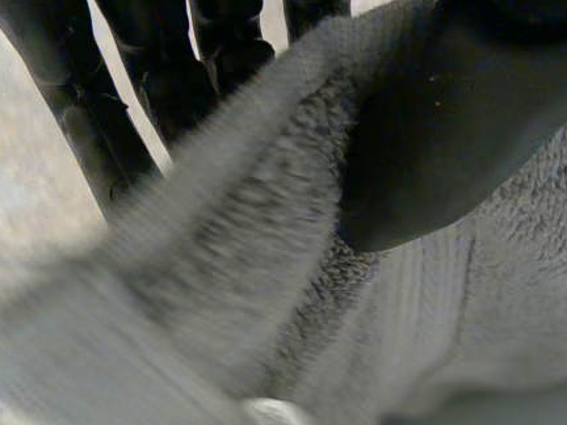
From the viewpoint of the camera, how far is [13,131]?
586mm

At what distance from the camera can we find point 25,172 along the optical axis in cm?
58.7

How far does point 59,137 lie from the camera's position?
0.60 meters

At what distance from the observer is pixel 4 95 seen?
1.919 ft

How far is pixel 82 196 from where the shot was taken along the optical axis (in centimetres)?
60.1

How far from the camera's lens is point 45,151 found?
593 mm

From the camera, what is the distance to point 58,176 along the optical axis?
1.955 feet
